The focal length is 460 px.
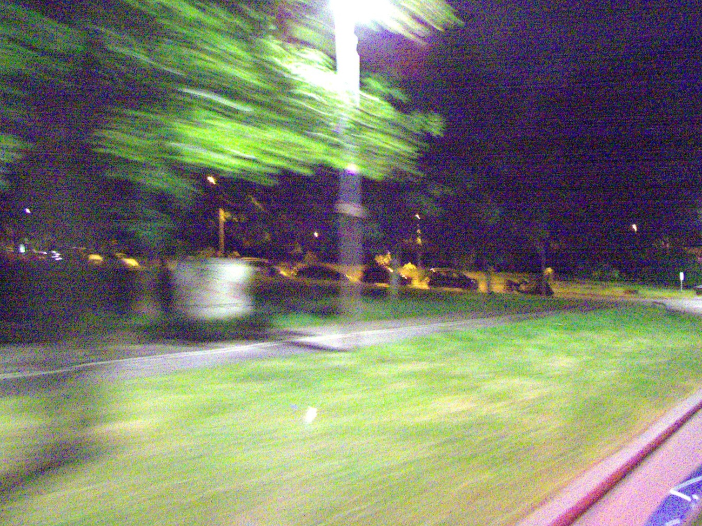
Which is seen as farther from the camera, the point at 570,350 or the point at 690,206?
the point at 690,206

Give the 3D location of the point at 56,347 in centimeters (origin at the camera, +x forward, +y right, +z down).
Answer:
(794, -531, 148)

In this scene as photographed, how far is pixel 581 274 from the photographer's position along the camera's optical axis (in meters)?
45.7

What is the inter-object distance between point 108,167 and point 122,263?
4.29m

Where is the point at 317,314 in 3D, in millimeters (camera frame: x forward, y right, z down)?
(13263, -975, 1421)

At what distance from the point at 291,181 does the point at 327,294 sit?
12949mm

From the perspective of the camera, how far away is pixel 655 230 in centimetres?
4812

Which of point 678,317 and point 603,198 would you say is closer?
point 678,317

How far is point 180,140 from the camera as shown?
3.65 m

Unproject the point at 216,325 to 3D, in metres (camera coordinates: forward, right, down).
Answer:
(10.98, -3.29, 1.45)

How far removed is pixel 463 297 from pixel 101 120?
21.6m

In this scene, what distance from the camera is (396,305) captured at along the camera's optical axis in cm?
1679

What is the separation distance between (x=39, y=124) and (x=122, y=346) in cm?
635

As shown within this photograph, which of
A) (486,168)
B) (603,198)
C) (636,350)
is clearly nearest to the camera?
(636,350)

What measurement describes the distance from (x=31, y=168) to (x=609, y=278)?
4903 centimetres

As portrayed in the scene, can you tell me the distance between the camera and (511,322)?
12.4 meters

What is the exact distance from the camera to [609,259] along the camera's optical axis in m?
44.6

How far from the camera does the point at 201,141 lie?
392 cm

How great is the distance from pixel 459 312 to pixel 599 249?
34651 mm

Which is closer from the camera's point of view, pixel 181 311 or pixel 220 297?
pixel 181 311

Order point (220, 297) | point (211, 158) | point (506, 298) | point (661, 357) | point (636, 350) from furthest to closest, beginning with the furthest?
1. point (506, 298)
2. point (220, 297)
3. point (636, 350)
4. point (661, 357)
5. point (211, 158)

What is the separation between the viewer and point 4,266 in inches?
870

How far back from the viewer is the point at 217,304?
39.5 ft
